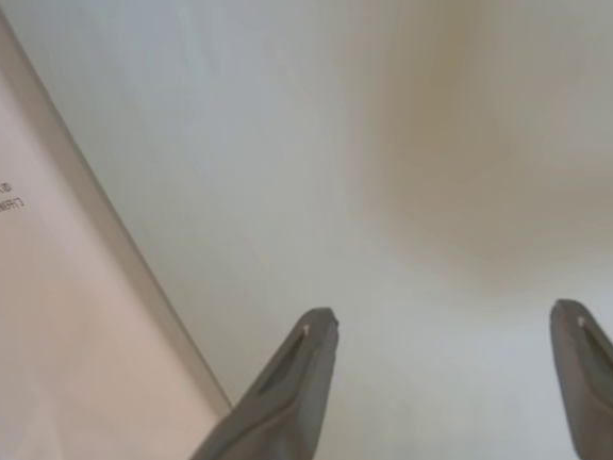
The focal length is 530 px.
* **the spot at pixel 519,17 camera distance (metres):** 0.151
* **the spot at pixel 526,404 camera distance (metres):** 0.230
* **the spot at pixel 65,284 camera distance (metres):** 0.243
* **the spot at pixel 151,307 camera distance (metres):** 0.242
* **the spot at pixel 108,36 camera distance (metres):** 0.184
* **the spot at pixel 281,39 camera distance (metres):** 0.172
